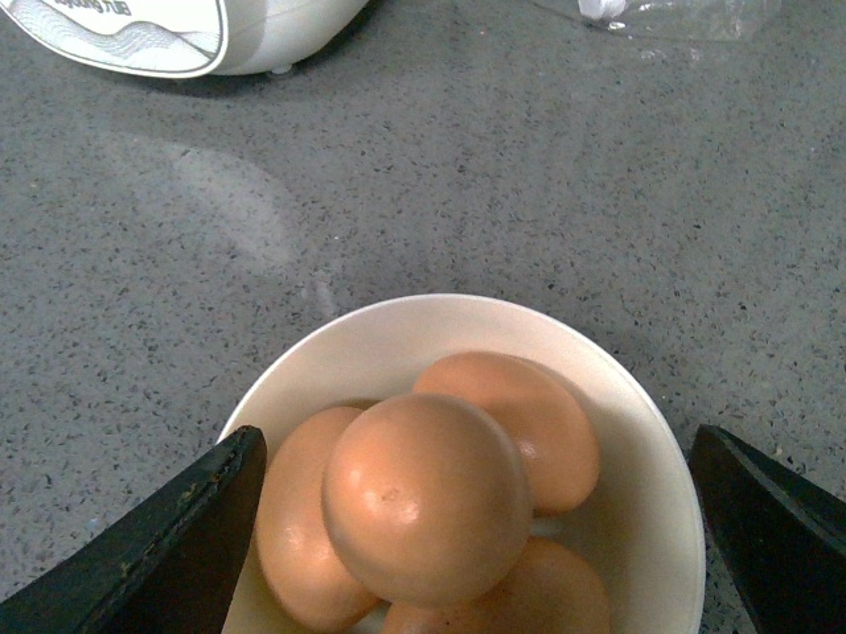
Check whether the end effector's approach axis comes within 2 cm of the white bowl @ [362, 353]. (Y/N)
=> N
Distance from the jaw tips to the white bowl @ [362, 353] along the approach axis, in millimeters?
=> I'd say 53 mm.
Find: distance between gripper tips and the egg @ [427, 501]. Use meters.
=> Estimated at 0.017 m.
